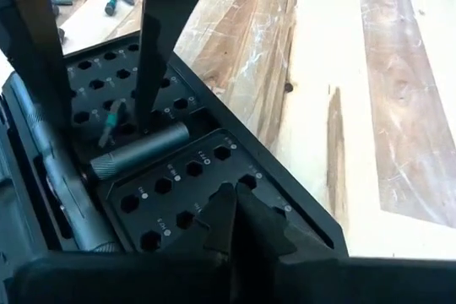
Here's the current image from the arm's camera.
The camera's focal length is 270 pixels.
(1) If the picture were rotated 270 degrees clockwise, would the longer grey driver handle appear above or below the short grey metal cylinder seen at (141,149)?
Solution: below
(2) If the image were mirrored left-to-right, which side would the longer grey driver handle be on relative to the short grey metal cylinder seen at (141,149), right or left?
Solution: right
